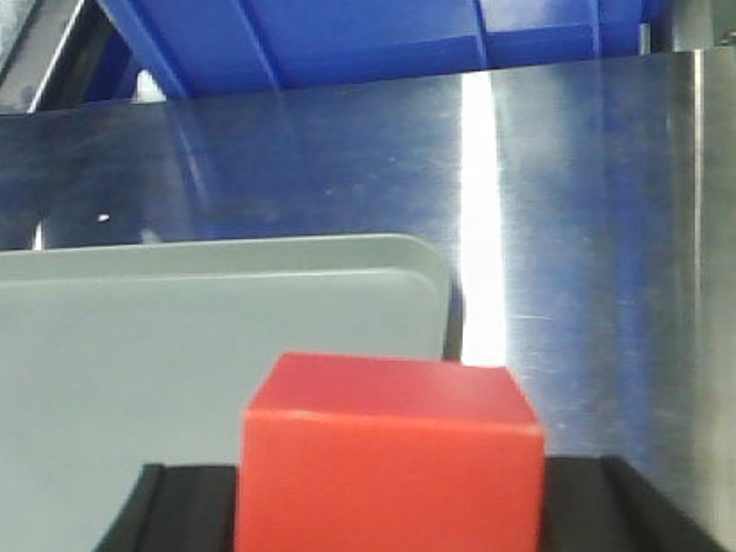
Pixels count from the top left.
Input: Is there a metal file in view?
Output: no
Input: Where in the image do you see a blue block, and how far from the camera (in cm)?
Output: I can't spot any blue block.
